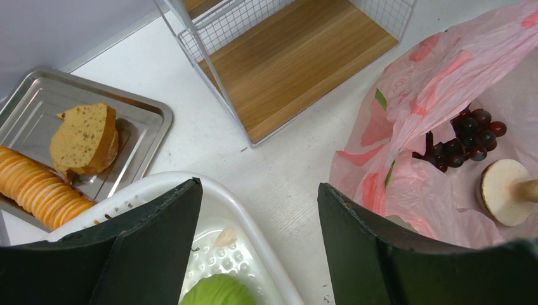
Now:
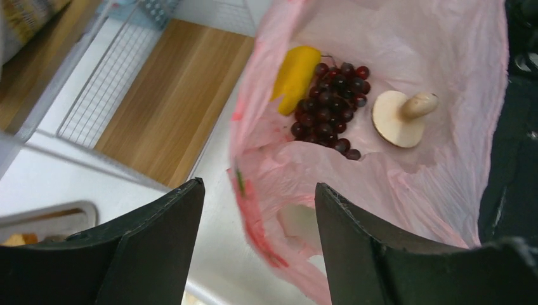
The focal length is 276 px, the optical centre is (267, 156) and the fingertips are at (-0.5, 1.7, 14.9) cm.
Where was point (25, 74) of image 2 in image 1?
out of view
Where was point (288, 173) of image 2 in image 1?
[418, 189]
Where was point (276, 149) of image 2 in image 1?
[413, 160]
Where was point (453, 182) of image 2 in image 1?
out of view
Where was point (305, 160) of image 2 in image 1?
[434, 185]
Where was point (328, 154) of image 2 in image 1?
[451, 190]
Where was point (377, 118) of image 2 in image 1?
[488, 180]
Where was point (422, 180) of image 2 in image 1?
out of view
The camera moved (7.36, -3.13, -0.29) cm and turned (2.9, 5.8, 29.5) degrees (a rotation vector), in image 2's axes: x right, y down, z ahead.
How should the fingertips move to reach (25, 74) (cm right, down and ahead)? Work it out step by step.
In image 1: out of view, so can't triangulate
Depth ≈ 21.0 cm
Right of the camera ≈ -18.7 cm
Down from the camera ≈ -6.3 cm
Offset = (right, down, depth) − fingertips = (-18.7, -6.3, 21.0) − (-0.5, 1.7, 14.9) = (-18.2, -8.0, 6.1) cm
Would the fingertips close on that exact spot? no
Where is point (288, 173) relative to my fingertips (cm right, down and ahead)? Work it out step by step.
In image 1: (418, 189)
Lens distortion: small
Corrected for the turn = (418, 189) rotated by (-2.9, -5.8, -29.5) degrees = (385, 132)
Disparity in x = 385 − 288 = 97 px
Pixels from centre = 385 − 267 = 118 px
Depth = (focal length × move right − pixels from centre × move ahead) ÷ disparity = (276 × 7.36 − 118 × (-0.29)) ÷ 97 = (2031.36 − (-34.22)) ÷ 97 = 2065.58 ÷ 97 = 21.3 cm
Right of the camera = (x − centre x) × depth ÷ focal length = (288 − 267) × 21.3 ÷ 276 = 1.6 cm
Down from the camera = (y − centre y) × depth ÷ focal length = (173 − 156) × 21.3 ÷ 276 = 1.3 cm
Offset = (right, down, depth) − fingertips = (1.6, 1.3, 21.3) − (-0.5, 1.7, 14.9) = (2.1, -0.4, 6.4) cm
Would the fingertips close on that exact spot? no
